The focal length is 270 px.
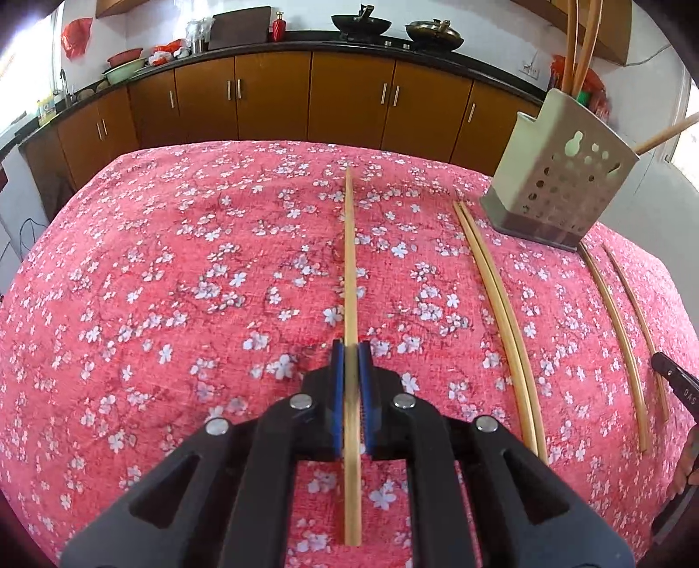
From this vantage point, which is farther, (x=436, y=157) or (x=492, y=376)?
(x=436, y=157)

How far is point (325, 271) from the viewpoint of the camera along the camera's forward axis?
0.16m

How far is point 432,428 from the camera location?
0.07 metres

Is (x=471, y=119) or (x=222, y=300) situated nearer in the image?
(x=222, y=300)

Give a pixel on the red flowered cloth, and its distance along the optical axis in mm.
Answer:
(174, 284), 139 mm

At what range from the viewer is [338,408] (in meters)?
0.08

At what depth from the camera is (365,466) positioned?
0.313 ft

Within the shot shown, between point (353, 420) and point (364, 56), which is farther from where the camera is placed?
point (364, 56)

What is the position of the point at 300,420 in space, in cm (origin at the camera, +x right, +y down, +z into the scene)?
(-1.4, 3.9, 7.1)

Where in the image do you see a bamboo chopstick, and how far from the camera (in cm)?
[349, 262], 15.8 cm

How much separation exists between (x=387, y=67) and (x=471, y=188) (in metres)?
1.08

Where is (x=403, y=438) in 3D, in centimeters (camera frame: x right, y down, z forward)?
(1.6, 4.4, 6.7)

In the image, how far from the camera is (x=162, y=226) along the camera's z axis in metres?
0.17

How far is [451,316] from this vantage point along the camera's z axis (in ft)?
0.49

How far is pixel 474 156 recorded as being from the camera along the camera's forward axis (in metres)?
1.20

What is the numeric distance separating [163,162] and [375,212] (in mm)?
257

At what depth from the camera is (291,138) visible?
3.984 feet

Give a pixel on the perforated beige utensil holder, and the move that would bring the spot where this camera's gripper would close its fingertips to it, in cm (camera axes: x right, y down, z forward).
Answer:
(564, 192), offset (19.3, -11.8, 4.0)

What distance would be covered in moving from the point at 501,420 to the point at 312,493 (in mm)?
99

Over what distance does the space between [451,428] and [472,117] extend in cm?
142.6
